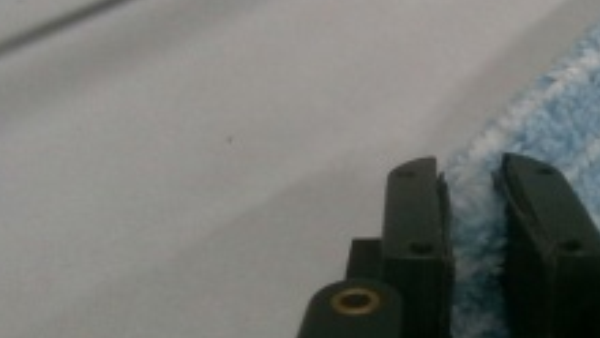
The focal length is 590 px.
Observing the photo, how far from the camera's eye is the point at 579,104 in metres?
0.100

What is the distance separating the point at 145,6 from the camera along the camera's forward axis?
0.135m

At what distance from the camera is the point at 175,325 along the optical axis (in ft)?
0.344

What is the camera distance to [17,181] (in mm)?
116

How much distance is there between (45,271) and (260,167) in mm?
40

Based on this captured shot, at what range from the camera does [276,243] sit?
4.40 inches

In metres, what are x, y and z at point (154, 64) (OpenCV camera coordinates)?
(-0.029, -0.021, 0.129)

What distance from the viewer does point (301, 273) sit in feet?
0.359

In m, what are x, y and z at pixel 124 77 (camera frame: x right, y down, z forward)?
(-0.034, -0.018, 0.127)

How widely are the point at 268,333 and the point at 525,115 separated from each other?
0.059m

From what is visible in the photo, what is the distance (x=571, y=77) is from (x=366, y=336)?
0.068 meters

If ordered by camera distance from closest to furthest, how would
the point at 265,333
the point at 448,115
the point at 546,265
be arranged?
the point at 546,265 < the point at 265,333 < the point at 448,115

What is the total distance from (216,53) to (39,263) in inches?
2.07

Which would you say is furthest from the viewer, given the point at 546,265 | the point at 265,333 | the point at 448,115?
the point at 448,115

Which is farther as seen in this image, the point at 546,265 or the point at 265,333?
the point at 265,333

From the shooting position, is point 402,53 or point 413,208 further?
point 402,53

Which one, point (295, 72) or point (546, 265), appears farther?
point (295, 72)

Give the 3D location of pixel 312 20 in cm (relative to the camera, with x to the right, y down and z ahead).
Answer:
(0.3, -3.4, 13.6)

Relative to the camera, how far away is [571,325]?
0.219ft

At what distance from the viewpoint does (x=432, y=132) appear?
0.407ft

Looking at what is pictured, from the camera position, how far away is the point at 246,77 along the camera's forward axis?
0.420 ft

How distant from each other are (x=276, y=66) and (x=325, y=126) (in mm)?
18

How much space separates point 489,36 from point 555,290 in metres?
0.086
